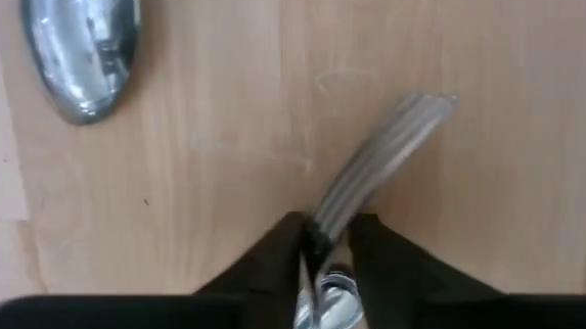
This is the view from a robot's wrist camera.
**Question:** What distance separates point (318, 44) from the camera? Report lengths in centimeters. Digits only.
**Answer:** 9.7

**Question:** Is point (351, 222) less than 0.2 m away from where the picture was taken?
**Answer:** yes

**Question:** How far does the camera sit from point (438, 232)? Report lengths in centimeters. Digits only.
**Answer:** 10.2

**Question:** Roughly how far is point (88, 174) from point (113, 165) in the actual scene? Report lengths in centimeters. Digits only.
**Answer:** 1.0

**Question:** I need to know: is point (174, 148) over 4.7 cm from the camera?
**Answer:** yes

